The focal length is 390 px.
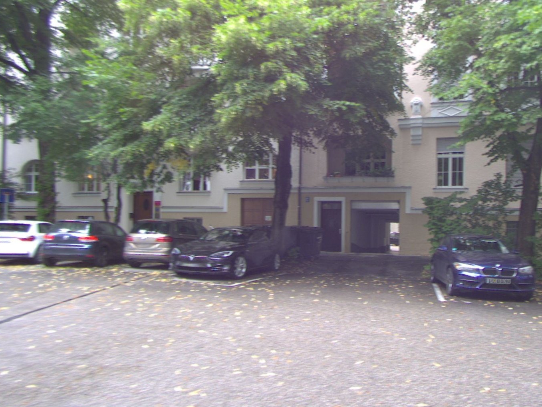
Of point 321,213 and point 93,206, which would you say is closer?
point 321,213

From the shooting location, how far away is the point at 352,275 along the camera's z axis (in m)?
11.9

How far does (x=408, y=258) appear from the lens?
15.8 metres

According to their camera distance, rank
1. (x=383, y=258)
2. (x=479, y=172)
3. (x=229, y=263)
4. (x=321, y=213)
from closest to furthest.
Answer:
1. (x=229, y=263)
2. (x=383, y=258)
3. (x=479, y=172)
4. (x=321, y=213)

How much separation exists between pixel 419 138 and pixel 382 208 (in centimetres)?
546

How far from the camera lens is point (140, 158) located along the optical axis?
12.1 metres

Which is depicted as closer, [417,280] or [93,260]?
[417,280]

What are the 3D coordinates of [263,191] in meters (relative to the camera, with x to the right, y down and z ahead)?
(-0.37, -0.63, 21.57)

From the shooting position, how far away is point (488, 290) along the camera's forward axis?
306 inches

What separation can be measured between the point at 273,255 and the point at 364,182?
8.20 m

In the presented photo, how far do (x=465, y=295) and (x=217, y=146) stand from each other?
6.67 metres

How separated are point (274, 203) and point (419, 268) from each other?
5.76 m

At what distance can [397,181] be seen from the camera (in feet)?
62.6

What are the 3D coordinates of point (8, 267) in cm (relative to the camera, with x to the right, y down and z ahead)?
(-740, 176, 1209)

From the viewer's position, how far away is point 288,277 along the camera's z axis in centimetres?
1092

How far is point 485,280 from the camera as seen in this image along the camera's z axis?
7754 millimetres

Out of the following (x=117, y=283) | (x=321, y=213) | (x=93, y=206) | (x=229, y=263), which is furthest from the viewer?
(x=93, y=206)

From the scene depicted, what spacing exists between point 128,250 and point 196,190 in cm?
1088

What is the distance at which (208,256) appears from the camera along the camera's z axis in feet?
33.7

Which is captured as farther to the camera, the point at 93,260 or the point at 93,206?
the point at 93,206

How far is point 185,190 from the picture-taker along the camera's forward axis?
920 inches

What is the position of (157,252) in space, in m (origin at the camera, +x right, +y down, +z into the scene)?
(-3.35, 1.43, 12.26)

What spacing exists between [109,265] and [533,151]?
13.8m
